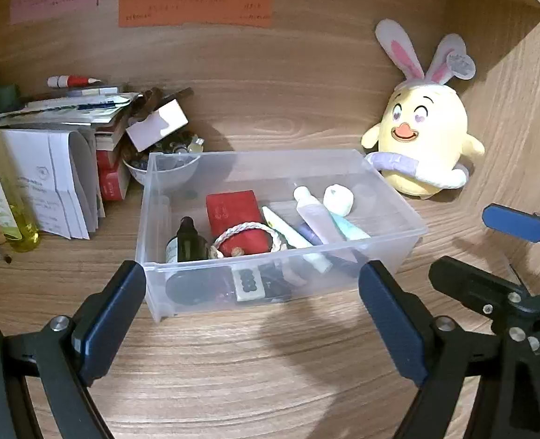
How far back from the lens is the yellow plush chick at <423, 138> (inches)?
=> 13.4
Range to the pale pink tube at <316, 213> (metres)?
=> 0.318
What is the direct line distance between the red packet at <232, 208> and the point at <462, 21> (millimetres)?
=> 476
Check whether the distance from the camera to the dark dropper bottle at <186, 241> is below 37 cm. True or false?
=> True.
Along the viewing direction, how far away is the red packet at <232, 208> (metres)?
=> 0.309
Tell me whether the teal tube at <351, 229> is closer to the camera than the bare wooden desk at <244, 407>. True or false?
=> False.
